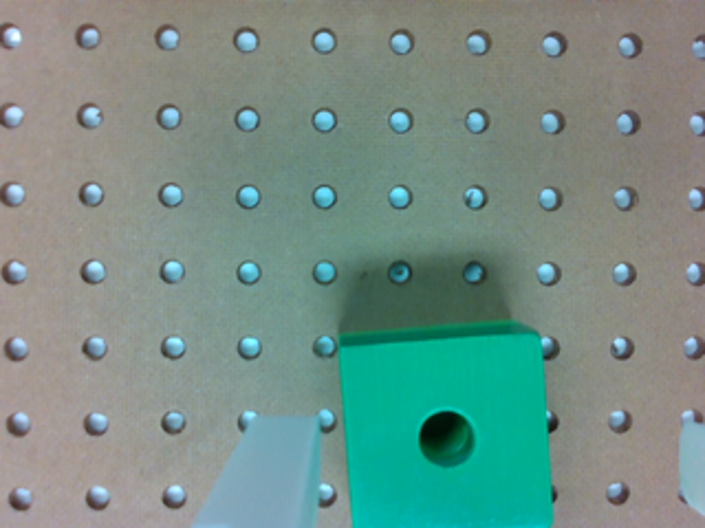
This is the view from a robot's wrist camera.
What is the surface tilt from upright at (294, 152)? approximately 90°
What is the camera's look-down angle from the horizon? approximately 86°
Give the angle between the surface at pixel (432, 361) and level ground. approximately 1°
